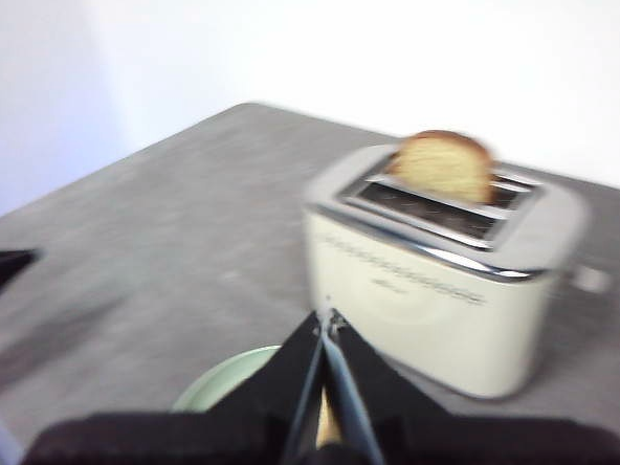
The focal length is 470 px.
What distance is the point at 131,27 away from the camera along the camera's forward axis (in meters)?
1.228

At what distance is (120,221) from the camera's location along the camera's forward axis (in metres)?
0.786

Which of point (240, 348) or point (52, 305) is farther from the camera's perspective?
point (52, 305)

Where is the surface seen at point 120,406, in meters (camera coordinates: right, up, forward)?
(-0.198, -0.183, 0.506)

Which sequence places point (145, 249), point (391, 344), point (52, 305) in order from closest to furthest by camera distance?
point (391, 344), point (52, 305), point (145, 249)

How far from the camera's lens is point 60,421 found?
49.9 centimetres

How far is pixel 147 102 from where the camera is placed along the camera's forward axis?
1.348 m

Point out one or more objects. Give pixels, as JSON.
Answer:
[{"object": "plate", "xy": [228, 381]}]

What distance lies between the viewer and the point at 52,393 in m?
0.528

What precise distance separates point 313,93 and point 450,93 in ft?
1.010

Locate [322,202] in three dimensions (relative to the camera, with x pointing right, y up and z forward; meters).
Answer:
(0.012, 0.029, 0.453)

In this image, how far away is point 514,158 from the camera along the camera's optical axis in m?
0.811

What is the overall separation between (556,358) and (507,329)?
0.154 meters

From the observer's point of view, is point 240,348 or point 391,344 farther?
point 240,348

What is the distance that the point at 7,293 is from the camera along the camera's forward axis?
2.188 feet

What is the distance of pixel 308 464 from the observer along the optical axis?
0.275ft

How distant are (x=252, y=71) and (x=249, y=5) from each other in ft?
0.458

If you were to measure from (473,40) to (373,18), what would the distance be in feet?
0.615
